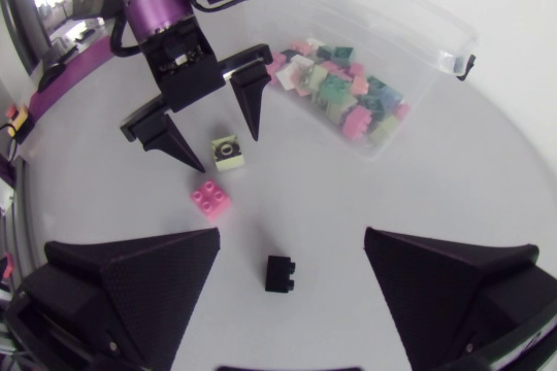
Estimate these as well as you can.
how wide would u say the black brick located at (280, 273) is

2.1cm

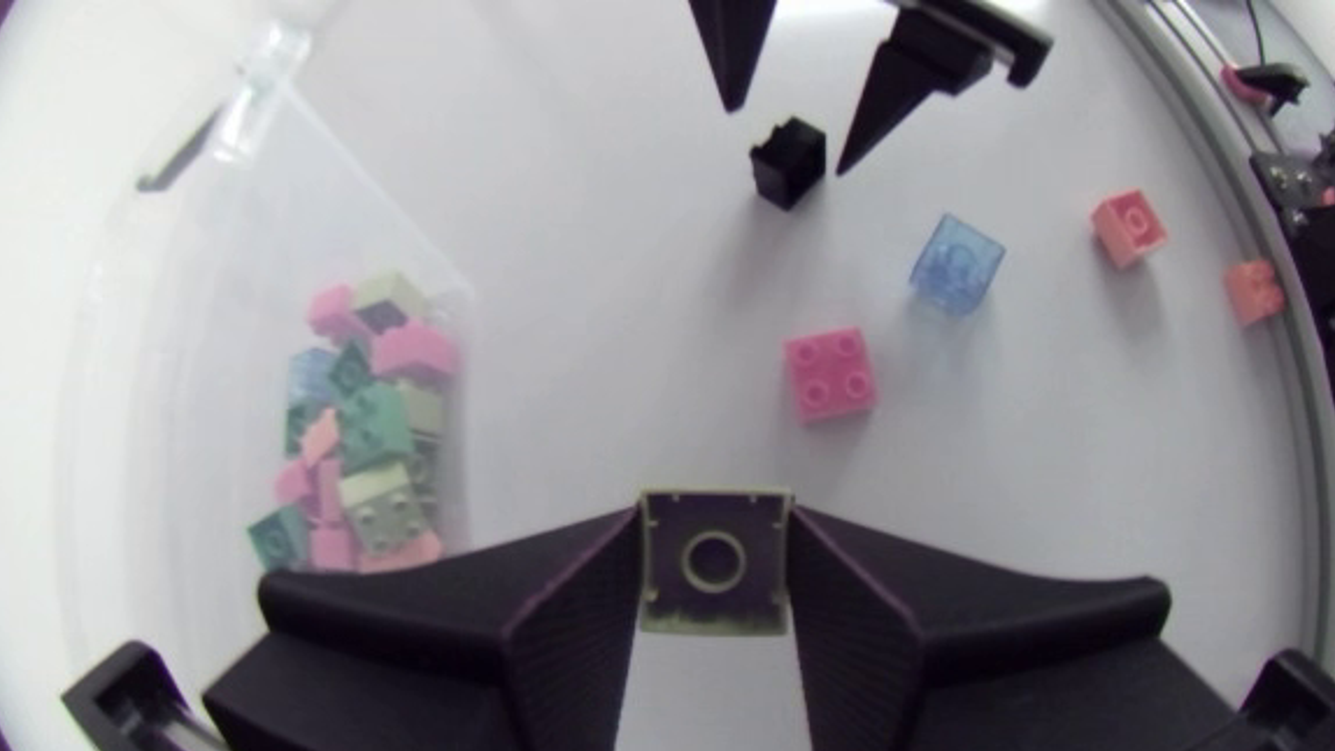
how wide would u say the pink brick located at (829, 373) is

3.2cm

